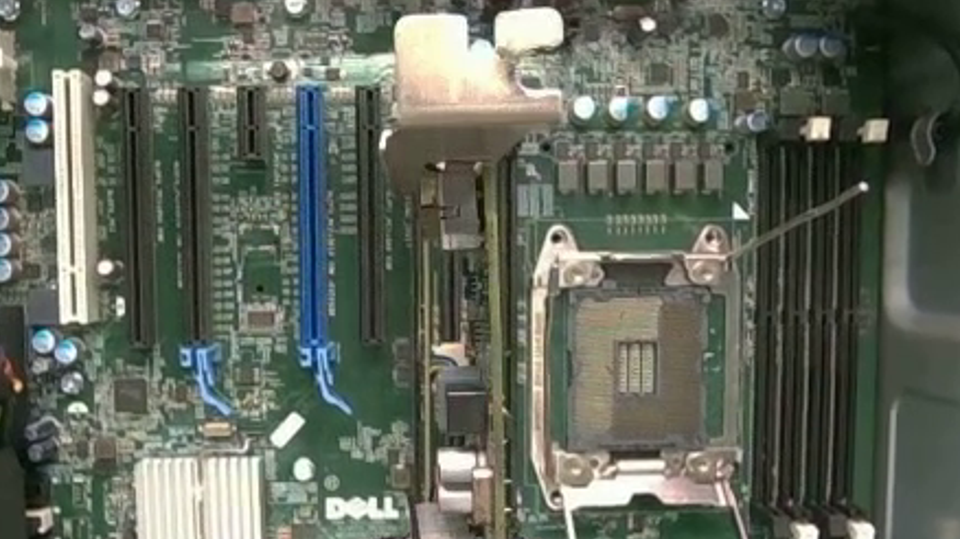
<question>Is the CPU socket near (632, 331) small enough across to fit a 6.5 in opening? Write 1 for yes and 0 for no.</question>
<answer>1</answer>
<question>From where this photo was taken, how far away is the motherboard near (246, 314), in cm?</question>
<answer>30.7 cm</answer>
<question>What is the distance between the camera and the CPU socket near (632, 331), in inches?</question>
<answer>12.2 in</answer>
